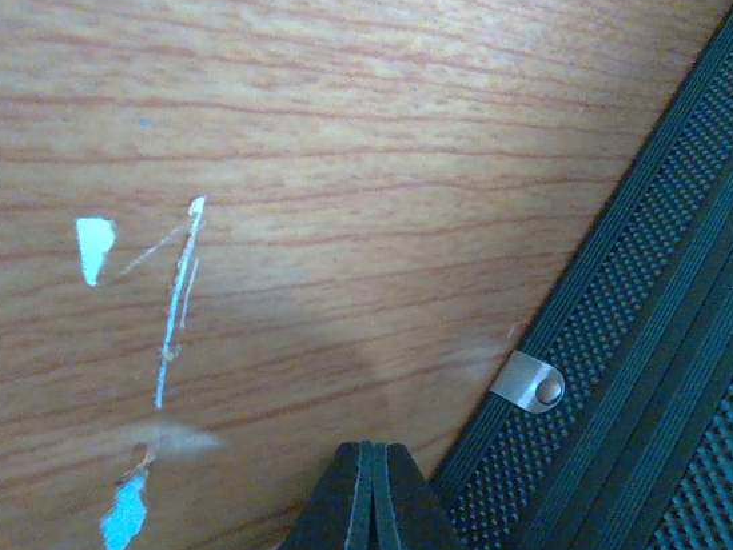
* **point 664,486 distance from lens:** 8.4 cm.
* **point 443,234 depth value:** 9.8 cm.
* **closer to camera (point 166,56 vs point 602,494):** Point 166,56.
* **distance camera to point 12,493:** 6.3 cm.
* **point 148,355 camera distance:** 7.0 cm.
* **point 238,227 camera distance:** 7.4 cm.
